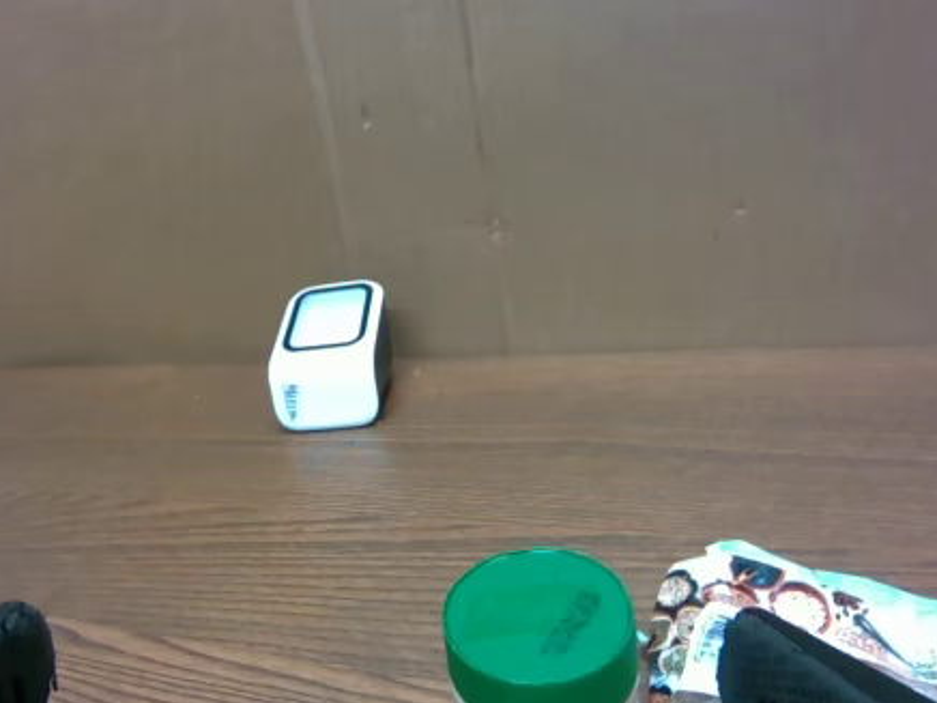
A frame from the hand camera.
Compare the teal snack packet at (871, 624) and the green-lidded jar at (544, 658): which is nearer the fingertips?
The green-lidded jar.

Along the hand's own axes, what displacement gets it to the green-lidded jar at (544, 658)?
Right: 4.8 cm, down: 9.9 cm, forward: 9.2 cm.

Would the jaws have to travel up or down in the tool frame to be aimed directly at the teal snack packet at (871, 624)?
Down.

